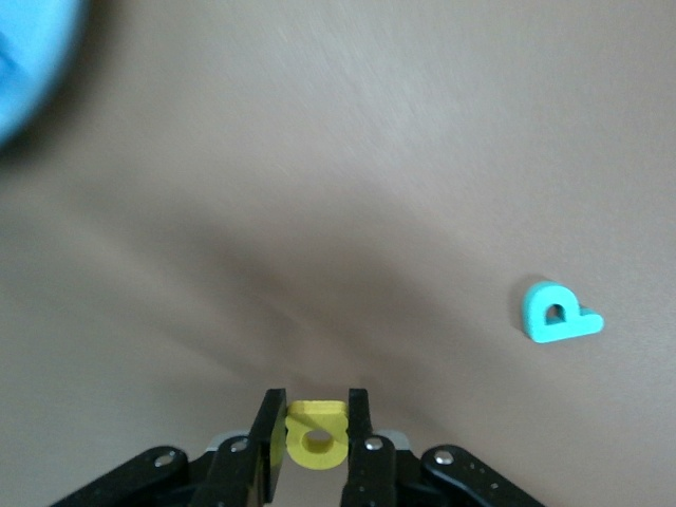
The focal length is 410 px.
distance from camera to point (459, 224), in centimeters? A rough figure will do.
17 cm, roughly.
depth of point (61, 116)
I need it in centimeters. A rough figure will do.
That's 17 cm.
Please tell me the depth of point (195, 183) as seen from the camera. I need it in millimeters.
The camera is 173 mm from point (195, 183).
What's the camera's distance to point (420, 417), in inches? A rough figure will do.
Looks like 8 in.
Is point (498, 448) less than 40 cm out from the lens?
Yes
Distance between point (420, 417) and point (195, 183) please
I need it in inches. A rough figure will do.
Just about 6 in.
